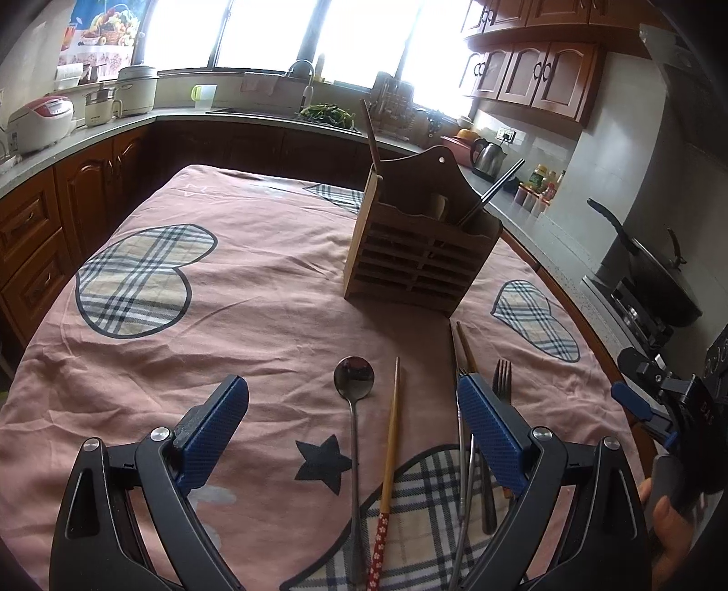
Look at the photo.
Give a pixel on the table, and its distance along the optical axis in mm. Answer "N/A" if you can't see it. (x=137, y=363), 171 millimetres
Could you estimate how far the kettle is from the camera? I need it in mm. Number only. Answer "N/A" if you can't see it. 1257
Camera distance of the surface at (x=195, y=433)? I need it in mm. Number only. 69
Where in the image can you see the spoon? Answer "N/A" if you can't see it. (x=354, y=386)
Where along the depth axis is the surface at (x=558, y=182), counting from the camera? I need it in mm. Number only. 955
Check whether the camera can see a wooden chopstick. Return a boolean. True
